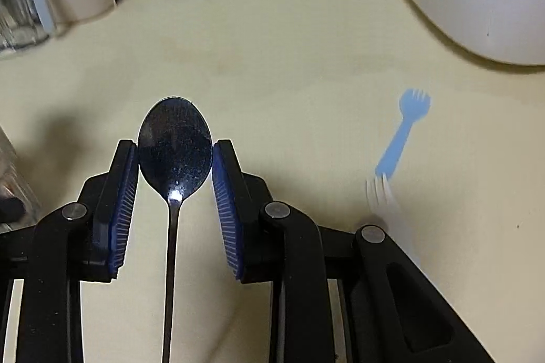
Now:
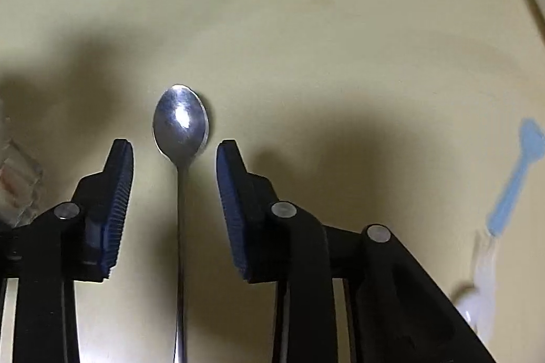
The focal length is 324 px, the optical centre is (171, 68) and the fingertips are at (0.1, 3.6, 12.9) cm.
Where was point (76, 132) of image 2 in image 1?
[58, 177]
